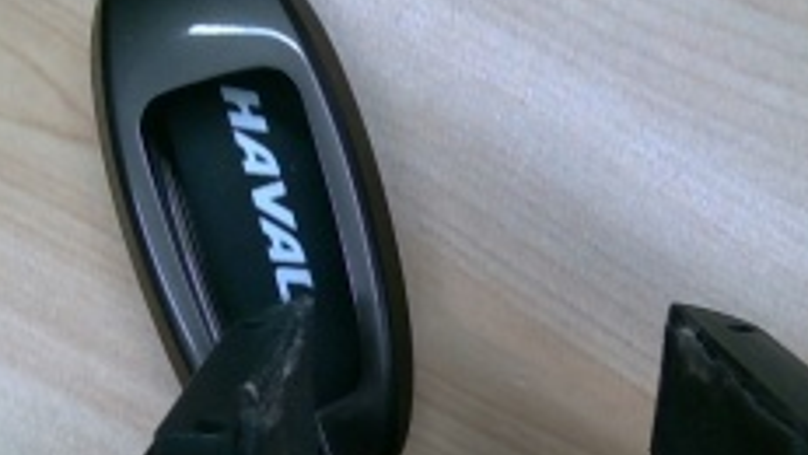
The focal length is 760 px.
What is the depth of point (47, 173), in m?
0.132
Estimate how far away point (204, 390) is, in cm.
7.8
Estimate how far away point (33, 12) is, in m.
0.133
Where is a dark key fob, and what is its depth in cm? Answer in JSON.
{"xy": [250, 197], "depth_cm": 12.1}
